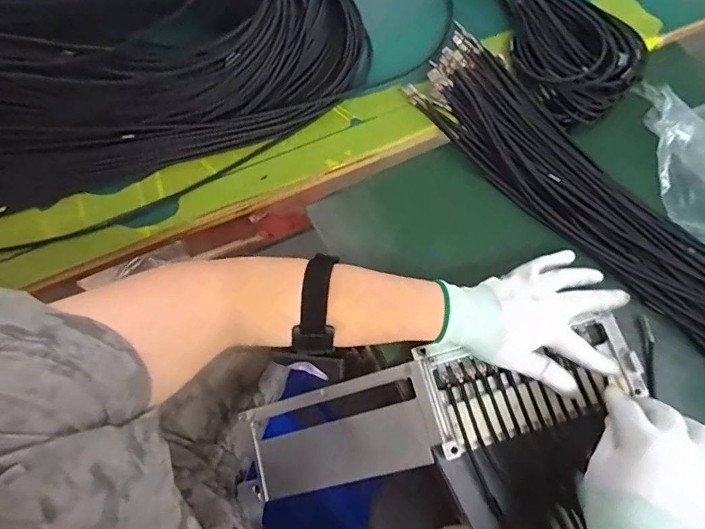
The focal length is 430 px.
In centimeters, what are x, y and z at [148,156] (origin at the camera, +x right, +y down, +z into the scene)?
(-20.6, -10.9, 43.9)

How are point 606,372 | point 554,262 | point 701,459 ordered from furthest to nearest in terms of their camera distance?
point 554,262 → point 606,372 → point 701,459

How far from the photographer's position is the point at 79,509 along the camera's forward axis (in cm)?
18.6

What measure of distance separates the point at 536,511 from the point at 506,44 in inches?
18.88

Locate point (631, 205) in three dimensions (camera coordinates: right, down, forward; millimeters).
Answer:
(299, -63, 466)

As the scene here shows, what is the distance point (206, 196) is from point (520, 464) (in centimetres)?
38.9

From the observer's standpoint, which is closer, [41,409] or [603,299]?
[41,409]

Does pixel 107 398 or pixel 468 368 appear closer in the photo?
pixel 107 398

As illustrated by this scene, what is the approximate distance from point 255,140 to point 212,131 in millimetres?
44

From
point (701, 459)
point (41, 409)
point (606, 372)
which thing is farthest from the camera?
point (606, 372)

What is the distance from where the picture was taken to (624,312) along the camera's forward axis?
0.43 meters

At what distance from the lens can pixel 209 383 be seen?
54.2 cm

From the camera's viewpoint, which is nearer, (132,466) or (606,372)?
(132,466)

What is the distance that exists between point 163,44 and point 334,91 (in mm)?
177

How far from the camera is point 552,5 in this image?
0.49 meters

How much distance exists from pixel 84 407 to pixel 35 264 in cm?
27.4

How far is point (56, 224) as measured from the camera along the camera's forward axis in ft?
1.41

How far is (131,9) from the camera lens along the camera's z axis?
0.46 m

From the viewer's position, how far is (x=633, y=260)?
1.445ft

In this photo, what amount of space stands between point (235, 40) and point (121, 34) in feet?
0.43

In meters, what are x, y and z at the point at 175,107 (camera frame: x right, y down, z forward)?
(-0.174, -0.154, 0.427)

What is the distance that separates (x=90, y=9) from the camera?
45.7 cm

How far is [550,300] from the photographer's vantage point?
40.1 centimetres
